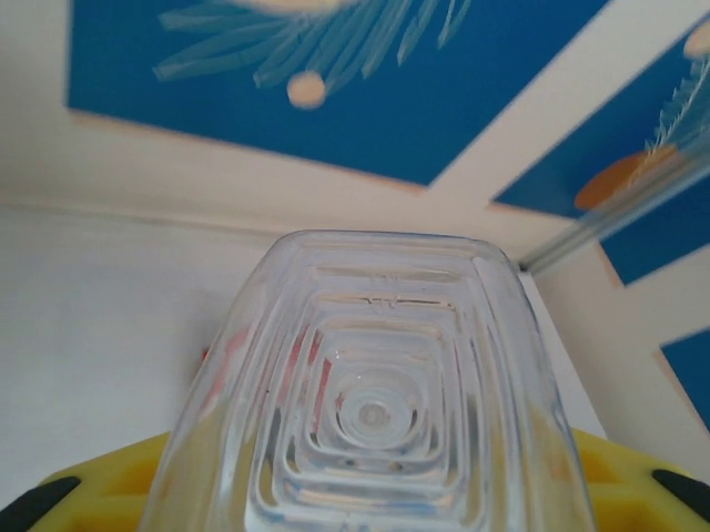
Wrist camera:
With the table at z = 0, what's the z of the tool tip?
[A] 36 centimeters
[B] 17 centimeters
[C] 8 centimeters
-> [A] 36 centimeters
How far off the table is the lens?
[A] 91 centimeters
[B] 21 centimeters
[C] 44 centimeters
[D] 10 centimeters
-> [C] 44 centimeters
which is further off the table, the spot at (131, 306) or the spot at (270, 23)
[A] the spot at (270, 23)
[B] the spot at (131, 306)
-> [A] the spot at (270, 23)
